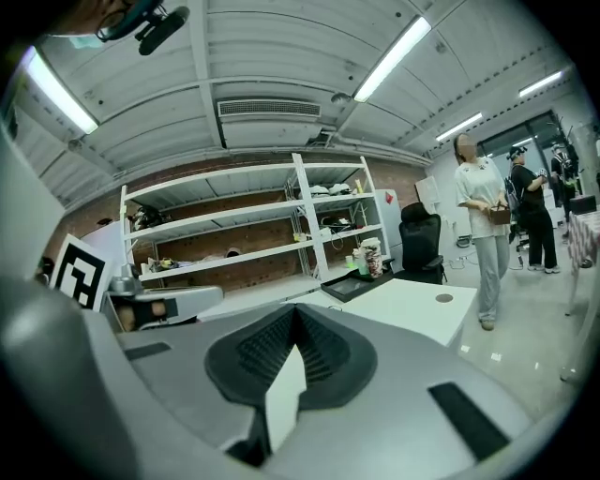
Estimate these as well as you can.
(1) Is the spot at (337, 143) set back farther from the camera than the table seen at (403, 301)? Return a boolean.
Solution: true
